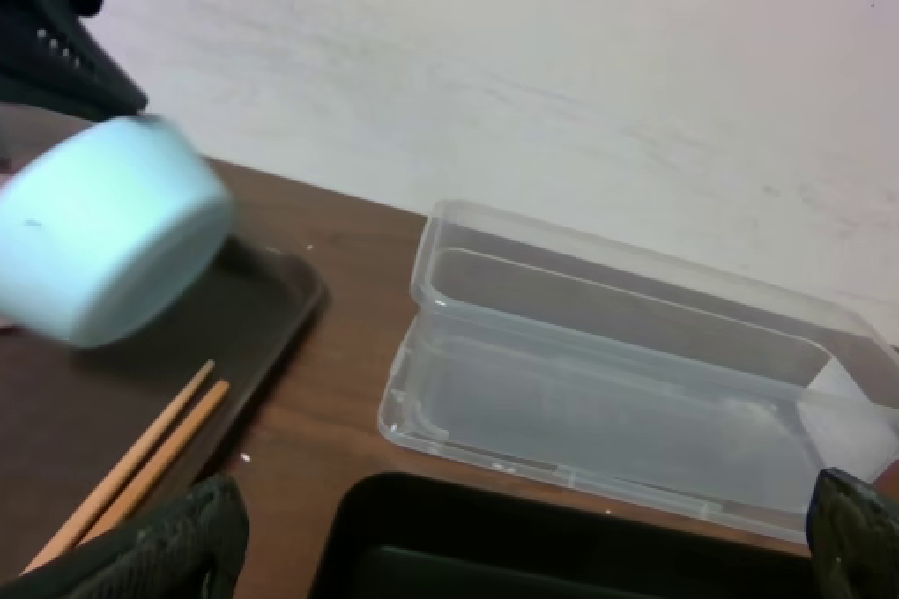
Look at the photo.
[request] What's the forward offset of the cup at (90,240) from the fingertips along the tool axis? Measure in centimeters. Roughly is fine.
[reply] Around 14 cm to go.
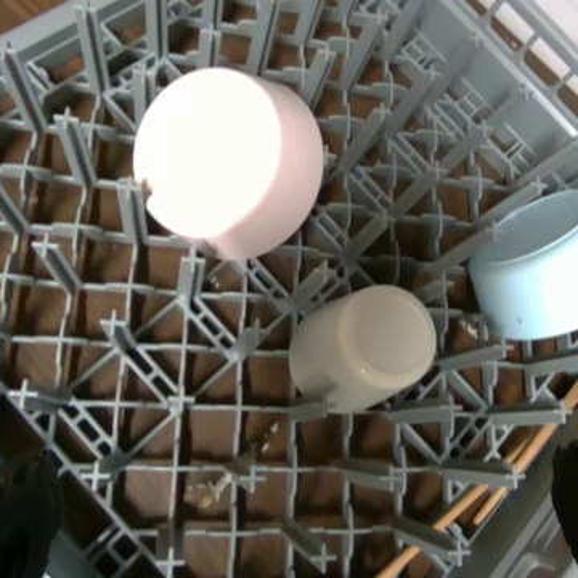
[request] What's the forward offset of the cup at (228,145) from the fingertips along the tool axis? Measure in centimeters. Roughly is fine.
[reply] Around 22 cm to go.
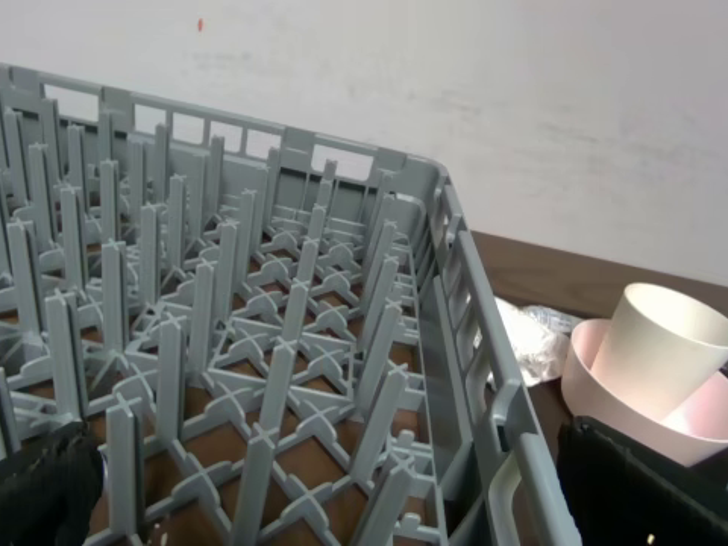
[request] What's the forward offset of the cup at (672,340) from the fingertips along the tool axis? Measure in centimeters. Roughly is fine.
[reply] Around 18 cm to go.
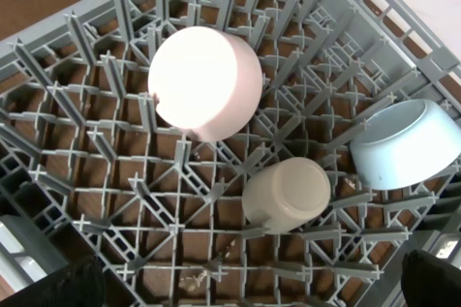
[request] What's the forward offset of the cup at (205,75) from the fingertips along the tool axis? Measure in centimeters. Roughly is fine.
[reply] Around 22 cm to go.
